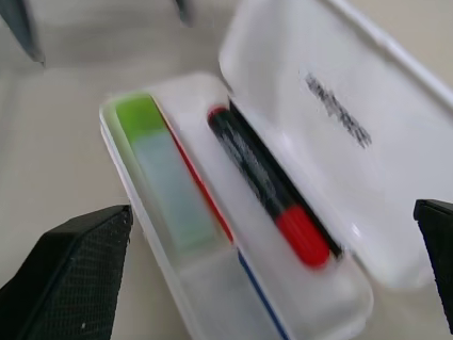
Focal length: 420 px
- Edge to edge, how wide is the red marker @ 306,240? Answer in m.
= 0.016
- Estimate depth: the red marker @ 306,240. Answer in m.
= 0.218
